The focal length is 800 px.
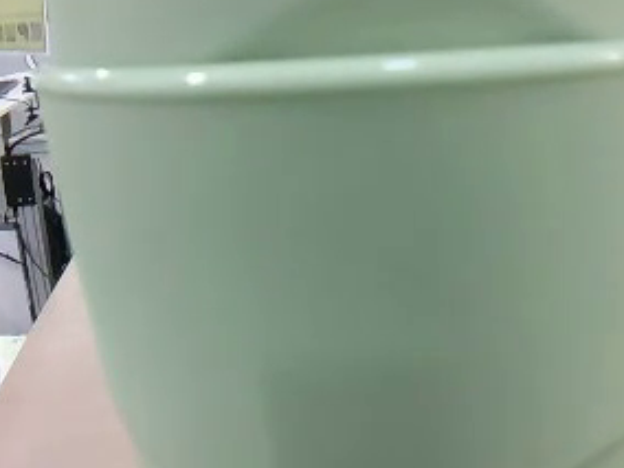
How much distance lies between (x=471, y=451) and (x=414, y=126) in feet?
0.097

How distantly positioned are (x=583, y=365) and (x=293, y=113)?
1.32 inches

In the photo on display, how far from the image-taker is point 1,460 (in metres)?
0.489

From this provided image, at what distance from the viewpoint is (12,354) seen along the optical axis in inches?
36.27

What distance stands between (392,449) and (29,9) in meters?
3.302

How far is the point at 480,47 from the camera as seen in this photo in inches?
2.17

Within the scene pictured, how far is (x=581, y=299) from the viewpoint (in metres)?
0.062

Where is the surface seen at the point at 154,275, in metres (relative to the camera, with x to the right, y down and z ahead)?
(-0.013, 0.004, 0.066)

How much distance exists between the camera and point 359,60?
0.054m

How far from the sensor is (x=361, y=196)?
57 millimetres

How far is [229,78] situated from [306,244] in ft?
0.045

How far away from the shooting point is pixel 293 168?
2.23 inches

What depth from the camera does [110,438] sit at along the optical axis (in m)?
0.513

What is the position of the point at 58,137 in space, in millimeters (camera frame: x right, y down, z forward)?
(-23, -9, 69)

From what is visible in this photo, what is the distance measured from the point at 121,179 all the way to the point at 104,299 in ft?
0.048

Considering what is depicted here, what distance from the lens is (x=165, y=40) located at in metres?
0.059

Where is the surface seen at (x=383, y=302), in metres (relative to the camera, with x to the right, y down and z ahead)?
(0.005, 0.005, 0.060)
